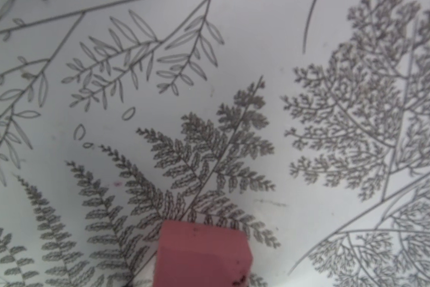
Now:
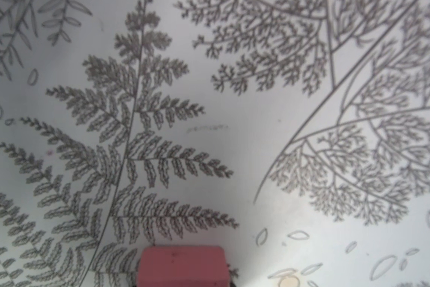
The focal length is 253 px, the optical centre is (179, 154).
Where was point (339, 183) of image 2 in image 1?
[361, 274]
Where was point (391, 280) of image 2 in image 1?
out of view
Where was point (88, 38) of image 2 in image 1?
[195, 97]
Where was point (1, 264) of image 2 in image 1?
[21, 274]
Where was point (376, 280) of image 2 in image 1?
out of view
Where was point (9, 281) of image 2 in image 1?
out of view
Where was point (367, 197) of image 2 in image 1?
out of view
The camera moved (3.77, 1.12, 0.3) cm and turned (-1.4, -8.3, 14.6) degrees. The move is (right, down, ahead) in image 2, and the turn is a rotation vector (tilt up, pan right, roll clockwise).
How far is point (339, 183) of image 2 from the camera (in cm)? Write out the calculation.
Same point in image 1: (361, 274)
Lens distortion: small, but non-square pixels can throw off triangulation
Depth by eye ≈ 8.1 cm
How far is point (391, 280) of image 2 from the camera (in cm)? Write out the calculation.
Same point in image 1: out of view, so can't triangulate
Depth by eye ≈ 9.0 cm
